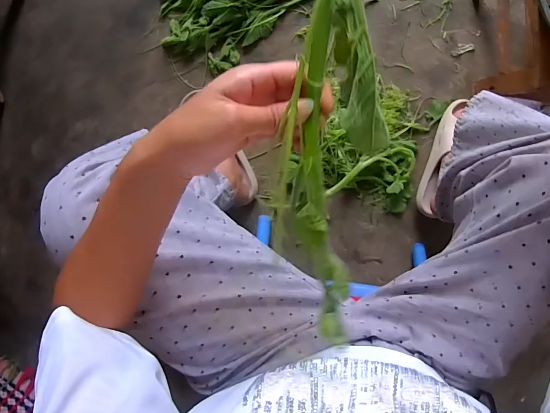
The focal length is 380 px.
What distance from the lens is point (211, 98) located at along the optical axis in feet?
0.793

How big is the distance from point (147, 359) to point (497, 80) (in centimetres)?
67.8

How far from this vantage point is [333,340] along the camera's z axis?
0.334m

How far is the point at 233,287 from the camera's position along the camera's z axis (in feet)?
1.452

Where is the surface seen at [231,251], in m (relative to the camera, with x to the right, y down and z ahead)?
(-0.055, 0.057, 0.472)

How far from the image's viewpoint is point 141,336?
0.395 m

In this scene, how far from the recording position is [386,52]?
69.9 cm

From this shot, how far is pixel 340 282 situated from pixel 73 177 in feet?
0.939

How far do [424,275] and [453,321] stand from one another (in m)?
0.067

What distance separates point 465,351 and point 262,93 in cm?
36.4

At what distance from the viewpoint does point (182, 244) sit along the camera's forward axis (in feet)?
1.351

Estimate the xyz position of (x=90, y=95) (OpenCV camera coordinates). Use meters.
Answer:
(-0.442, -0.246, 0.791)

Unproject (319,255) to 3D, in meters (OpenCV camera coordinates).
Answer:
(0.035, 0.039, 0.296)

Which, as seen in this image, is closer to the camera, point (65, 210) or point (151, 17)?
point (65, 210)

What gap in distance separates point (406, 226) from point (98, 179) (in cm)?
64.8

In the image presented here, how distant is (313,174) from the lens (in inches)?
10.39

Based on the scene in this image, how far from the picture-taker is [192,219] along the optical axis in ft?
1.472

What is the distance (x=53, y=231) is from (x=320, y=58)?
1.022 ft

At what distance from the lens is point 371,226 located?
2.591 feet
